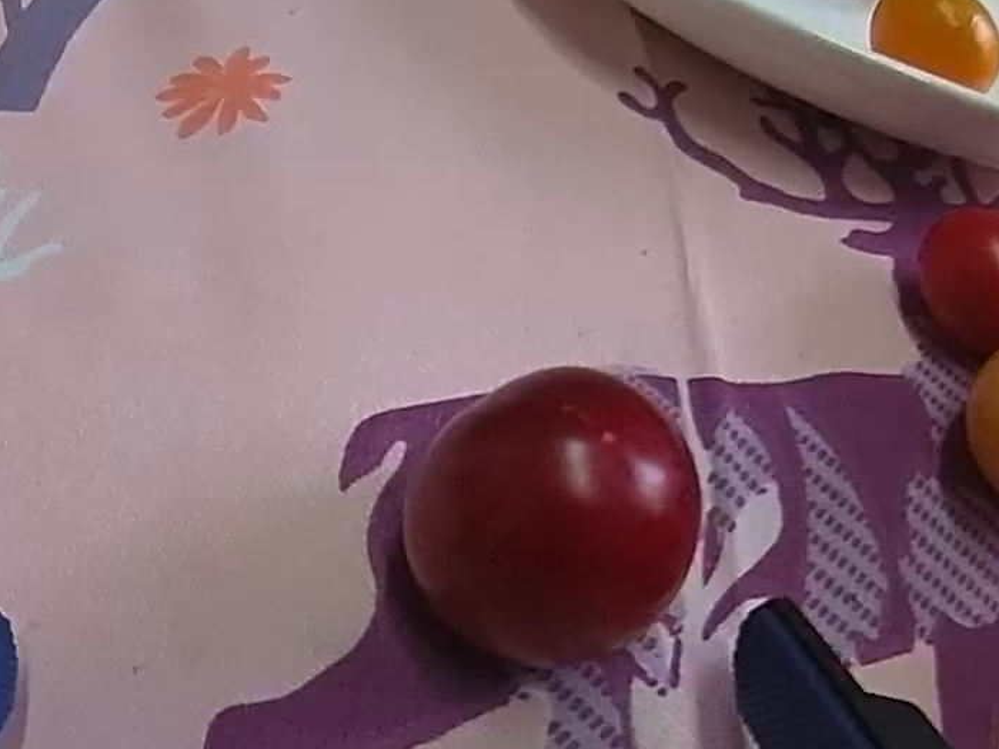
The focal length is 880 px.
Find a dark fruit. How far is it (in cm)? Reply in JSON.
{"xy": [554, 510], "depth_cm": 10.2}
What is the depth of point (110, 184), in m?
0.190
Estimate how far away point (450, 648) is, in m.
0.125
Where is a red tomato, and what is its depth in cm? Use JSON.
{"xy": [982, 278], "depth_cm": 14.2}
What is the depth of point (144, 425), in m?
0.150
